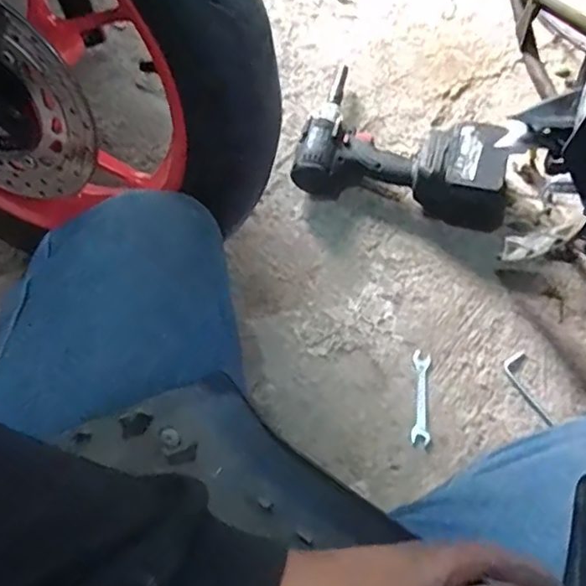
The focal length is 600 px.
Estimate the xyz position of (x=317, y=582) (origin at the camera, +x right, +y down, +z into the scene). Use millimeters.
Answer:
(11, 130, 281)

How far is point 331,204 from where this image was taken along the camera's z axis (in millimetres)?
802

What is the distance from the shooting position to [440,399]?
0.69 m

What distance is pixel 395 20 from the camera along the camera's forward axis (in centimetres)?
92.7

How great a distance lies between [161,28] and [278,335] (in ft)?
1.25

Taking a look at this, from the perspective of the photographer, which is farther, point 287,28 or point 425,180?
point 287,28

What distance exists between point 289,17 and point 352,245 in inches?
16.99

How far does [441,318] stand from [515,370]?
9.9 cm

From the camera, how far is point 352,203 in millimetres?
800

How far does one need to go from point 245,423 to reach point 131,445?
0.07m

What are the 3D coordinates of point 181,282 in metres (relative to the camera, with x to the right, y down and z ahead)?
(-0.087, -0.009, 0.474)

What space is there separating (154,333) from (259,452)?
0.13m

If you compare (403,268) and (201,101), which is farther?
(403,268)

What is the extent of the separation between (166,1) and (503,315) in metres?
0.51

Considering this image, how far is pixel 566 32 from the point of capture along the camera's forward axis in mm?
880

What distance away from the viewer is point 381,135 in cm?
84.2

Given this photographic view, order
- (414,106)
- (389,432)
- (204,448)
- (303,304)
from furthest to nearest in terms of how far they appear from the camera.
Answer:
(414,106) > (303,304) > (389,432) > (204,448)

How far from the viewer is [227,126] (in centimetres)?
53.4

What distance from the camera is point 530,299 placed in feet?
2.38

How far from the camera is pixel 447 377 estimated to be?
2.291 ft

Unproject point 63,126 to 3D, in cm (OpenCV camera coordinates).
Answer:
(-21.3, -15.5, 55.0)

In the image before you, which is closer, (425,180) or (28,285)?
(28,285)

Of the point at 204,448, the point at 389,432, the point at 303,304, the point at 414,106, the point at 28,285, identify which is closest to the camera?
the point at 204,448
